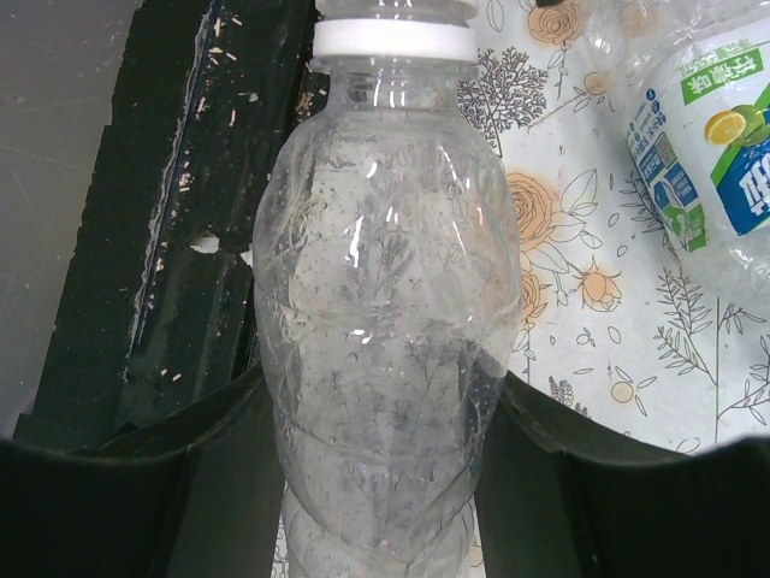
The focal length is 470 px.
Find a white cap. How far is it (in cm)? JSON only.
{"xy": [402, 39], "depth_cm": 8.2}
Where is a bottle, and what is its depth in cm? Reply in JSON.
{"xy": [386, 246], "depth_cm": 8.0}
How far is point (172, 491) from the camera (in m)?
0.06
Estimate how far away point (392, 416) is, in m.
0.08
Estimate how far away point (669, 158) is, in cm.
18.0
